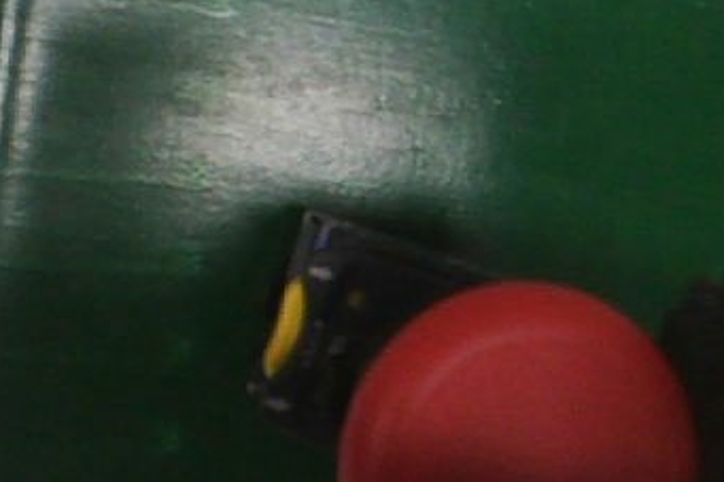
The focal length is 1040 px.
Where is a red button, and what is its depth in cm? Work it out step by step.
Location: (523, 461)
Edges: (340, 470), (695, 470)
Size in the image = 695 - 340 = 355 px
Actual size ≈ 3.9 cm
Distance from the camera = focal length · actual size / size in the image = 1040 · 3.9 / 355 = 11.4 cm
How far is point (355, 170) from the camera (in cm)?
17.9
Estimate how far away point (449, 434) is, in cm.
11.1
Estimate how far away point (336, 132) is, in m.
0.178
